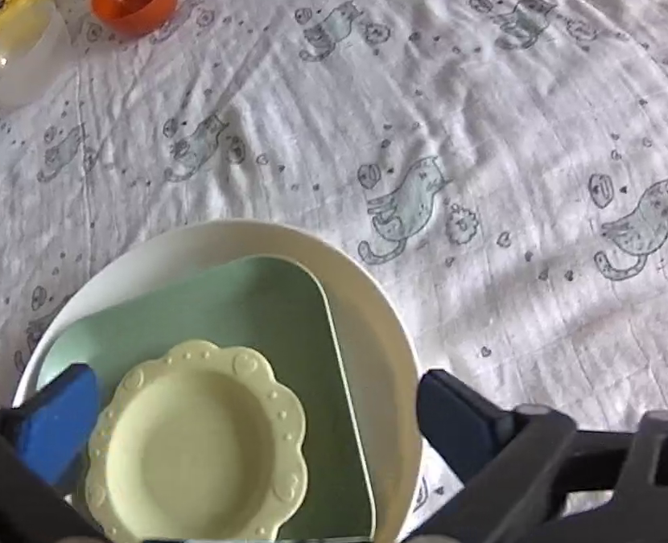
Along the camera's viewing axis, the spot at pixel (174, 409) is 23.2 cm out.
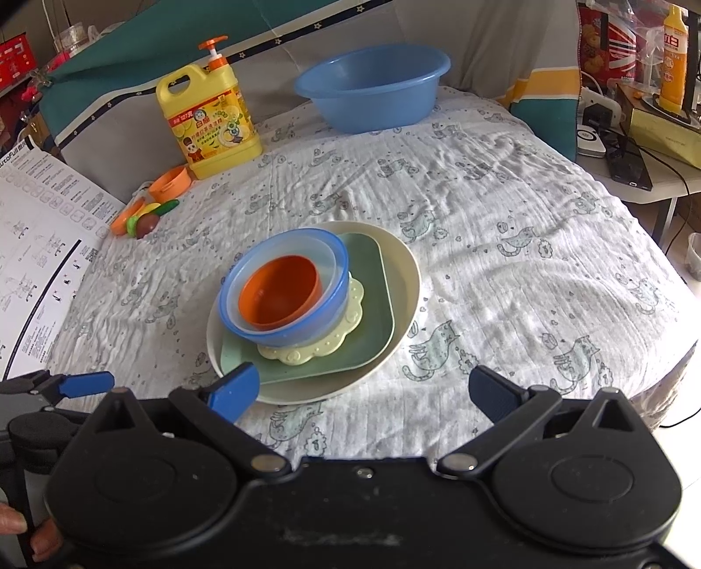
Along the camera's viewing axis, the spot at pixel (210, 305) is 30.9 cm out.
